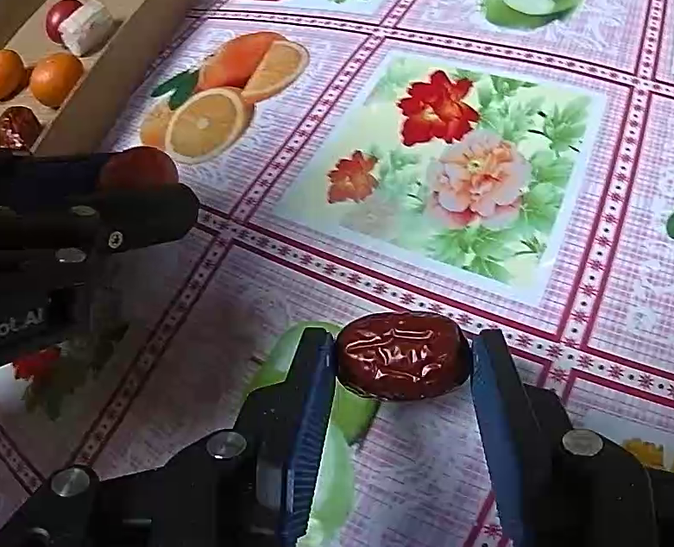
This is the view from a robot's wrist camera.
Compute the depth of pixel (216, 455) in camera coordinates. [centimeters]
Answer:
About 8.1 centimeters.
How far from the camera would you say the wrinkled red date at pixel (403, 358) is (centimeters)?
Answer:
About 11.6 centimeters.
What distance is pixel (264, 449) from the camera at (centimeters)?
Answer:
About 8.3 centimeters.
With pixel (546, 539) as zero, what's the depth of pixel (260, 379) (centimeters)?
Answer:
About 9.9 centimeters.
Which is closer: pixel (393, 380), pixel (265, 334)?
Answer:
Pixel (393, 380).
At what distance from the camera does pixel (31, 124) appear (centimeters)?
Answer:
About 23.8 centimeters.
So how far is the wrinkled red date at pixel (403, 358) from pixel (216, 455) (centimeters)?
Answer:
About 5.0 centimeters.
Can you measure pixel (265, 334) to pixel (546, 539) (centimeters)?
Answer:
About 12.0 centimeters.
